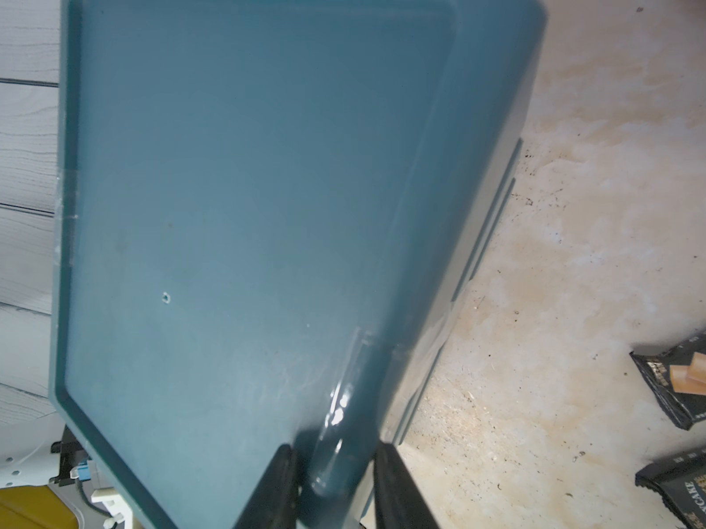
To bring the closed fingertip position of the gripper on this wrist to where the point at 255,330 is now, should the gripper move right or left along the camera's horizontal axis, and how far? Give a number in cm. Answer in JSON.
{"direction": "left", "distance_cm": 3.3}

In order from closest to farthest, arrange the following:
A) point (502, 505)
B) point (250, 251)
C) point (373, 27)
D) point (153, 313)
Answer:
point (373, 27), point (250, 251), point (153, 313), point (502, 505)

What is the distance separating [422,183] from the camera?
6.7 centimetres

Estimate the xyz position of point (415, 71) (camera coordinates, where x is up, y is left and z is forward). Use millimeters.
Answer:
(42, -14, 71)

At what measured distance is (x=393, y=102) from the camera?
0.074 metres

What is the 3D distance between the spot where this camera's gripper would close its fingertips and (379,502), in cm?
2.5

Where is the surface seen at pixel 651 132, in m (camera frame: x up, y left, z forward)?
(0.083, -0.201, 0.214)

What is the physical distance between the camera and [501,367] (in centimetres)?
26.3

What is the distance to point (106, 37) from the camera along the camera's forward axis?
12.0 cm

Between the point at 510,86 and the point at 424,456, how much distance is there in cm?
32.1

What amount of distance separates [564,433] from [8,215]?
2.543 ft

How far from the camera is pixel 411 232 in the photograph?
6.9cm

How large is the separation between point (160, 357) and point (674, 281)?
0.316 meters

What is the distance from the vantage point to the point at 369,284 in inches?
3.03

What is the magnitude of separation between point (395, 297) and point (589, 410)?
0.261 m

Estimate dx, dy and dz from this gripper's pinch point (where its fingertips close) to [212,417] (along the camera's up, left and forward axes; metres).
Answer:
(0.000, 0.053, 0.014)

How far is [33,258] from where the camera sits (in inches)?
18.10

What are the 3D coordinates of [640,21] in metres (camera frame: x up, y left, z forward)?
(0.151, -0.190, 0.212)

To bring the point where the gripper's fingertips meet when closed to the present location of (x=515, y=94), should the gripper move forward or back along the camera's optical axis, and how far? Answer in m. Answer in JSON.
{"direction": "back", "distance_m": 0.029}

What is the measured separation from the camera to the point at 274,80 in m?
0.088

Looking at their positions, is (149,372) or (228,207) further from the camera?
(149,372)

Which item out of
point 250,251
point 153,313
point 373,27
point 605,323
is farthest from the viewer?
point 605,323

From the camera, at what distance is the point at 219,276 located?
104 millimetres

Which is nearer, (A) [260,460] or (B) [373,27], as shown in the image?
(B) [373,27]

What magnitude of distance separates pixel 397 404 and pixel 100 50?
0.174 m

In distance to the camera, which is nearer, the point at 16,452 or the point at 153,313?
the point at 153,313
